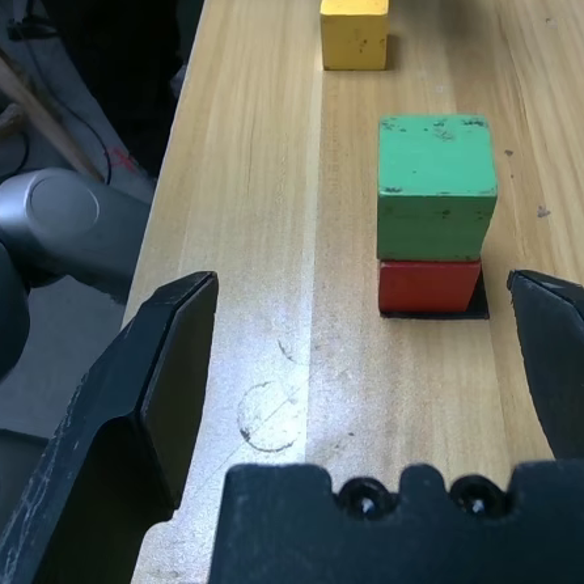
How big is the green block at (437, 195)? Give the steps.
Actual size ≈ 5.4 cm
Edges: (437, 115), (437, 259)
Apparent size = 259 - 115 = 144 px
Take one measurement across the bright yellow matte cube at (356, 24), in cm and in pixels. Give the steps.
Actual size ≈ 3.9 cm
Edges: (321, 24), (388, 24)
Apparent size = 388 - 321 = 67 px
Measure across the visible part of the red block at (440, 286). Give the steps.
Actual size ≈ 3.9 cm
Edges: (379, 286), (474, 286)
Apparent size = 474 - 379 = 95 px
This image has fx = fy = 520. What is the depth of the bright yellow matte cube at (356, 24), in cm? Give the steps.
Depth = focal length × actual size / apparent size = 520 × 3.9 / 67 = 30.3 cm
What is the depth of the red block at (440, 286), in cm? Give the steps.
Depth = focal length × actual size / apparent size = 520 × 3.9 / 95 = 21.3 cm
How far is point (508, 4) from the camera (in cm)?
35.2
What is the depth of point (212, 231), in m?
0.268
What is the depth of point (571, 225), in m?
0.254
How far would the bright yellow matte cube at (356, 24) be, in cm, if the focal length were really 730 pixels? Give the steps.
Depth = focal length × actual size / apparent size = 730 × 3.9 / 67 = 42.5 cm
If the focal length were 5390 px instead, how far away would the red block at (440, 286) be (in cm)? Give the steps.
Depth = focal length × actual size / apparent size = 5390 × 3.9 / 95 = 221.3 cm
